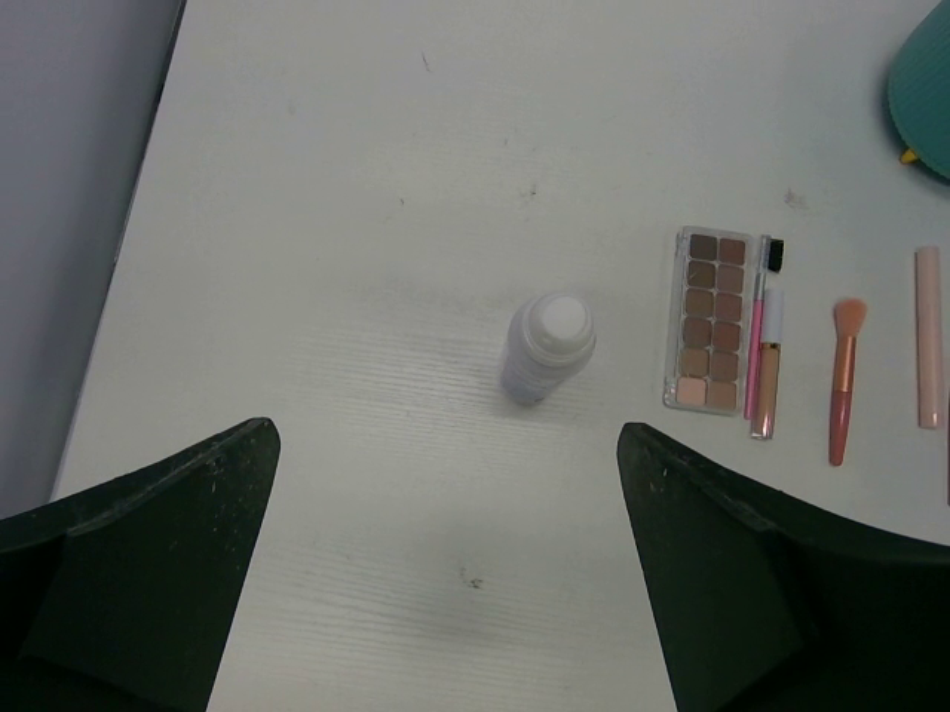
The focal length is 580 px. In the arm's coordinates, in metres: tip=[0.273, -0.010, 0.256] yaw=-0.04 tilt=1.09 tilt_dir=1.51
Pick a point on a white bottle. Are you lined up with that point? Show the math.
White bottle: at (549, 349)
Where the gripper would land if it went straight down: (450, 467)
Gap right in the picture ≈ 0.043 m
Gap up in the picture ≈ 0.045 m
Picture right, in the arm's axes = (cos(yaw), sin(yaw)) = (cos(-0.04), sin(-0.04)) = (0.999, -0.040)
Picture up, in the arm's axes = (-sin(yaw), cos(yaw)) = (0.040, 0.999)
Move = gap right · picture right + gap up · picture up = 0.043 · (0.999, -0.040) + 0.045 · (0.040, 0.999) = (0.045, 0.043) m
New position = tip + move = (0.273, -0.010) + (0.045, 0.043) = (0.318, 0.033) m
Length of the move = √(0.045² + 0.043²) = 0.062 m
Lined up (within 0.02 m)? 0.062 ≥ 0.02, so no
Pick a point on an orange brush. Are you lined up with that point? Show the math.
Orange brush: at (852, 310)
Where the gripper would land if it went straight down: (450, 467)
Gap right in the picture ≈ 0.282 m
Gap up in the picture ≈ 0.109 m
Picture right, in the arm's axes = (cos(yaw), sin(yaw)) = (cos(-0.04), sin(-0.04)) = (0.999, -0.040)
Picture up, in the arm's axes = (-sin(yaw), cos(yaw)) = (0.040, 0.999)
Move = gap right · picture right + gap up · picture up = 0.282 · (0.999, -0.040) + 0.109 · (0.040, 0.999) = (0.286, 0.098) m
New position = tip + move = (0.273, -0.010) + (0.286, 0.098) = (0.559, 0.088) m
Length of the move = √(0.286² + 0.098²) = 0.302 m
Lined up (within 0.02 m)? 0.302 ≥ 0.02, so no
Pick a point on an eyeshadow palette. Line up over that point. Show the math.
Eyeshadow palette: at (717, 260)
Where the gripper would land if it went straight down: (450, 467)
Gap right in the picture ≈ 0.188 m
Gap up in the picture ≈ 0.146 m
Picture right, in the arm's axes = (cos(yaw), sin(yaw)) = (cos(-0.04), sin(-0.04)) = (0.999, -0.040)
Picture up, in the arm's axes = (-sin(yaw), cos(yaw)) = (0.040, 0.999)
Move = gap right · picture right + gap up · picture up = 0.188 · (0.999, -0.040) + 0.146 · (0.040, 0.999) = (0.194, 0.138) m
New position = tip + move = (0.273, -0.010) + (0.194, 0.138) = (0.467, 0.128) m
Length of the move = √(0.194² + 0.138²) = 0.238 m
Lined up to begin with (within 0.02 m)? 0.238 ≥ 0.02, so no
